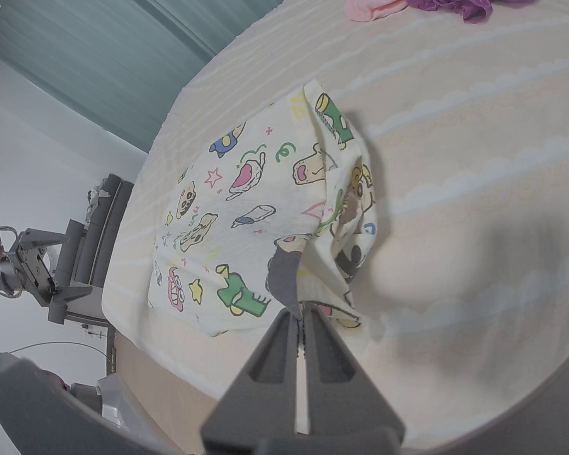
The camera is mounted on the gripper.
I'm trying to figure out how much farther back the spot at (243, 161) is than the spot at (382, 140). Any idea?
Around 5.5 centimetres
Depth reading at the spot at (197, 83)?
Around 83.7 centimetres
Between the spot at (454, 126) and the spot at (290, 135), how far is it?
Around 13.9 centimetres
Between the spot at (290, 135) and the spot at (172, 224), which is nearer the lens?
The spot at (290, 135)
Compare the depth of the spot at (454, 126) and the spot at (143, 96). Which is farther?
The spot at (143, 96)
How far do you reckon the spot at (172, 224) is from the spot at (382, 140)?
Around 26.8 centimetres
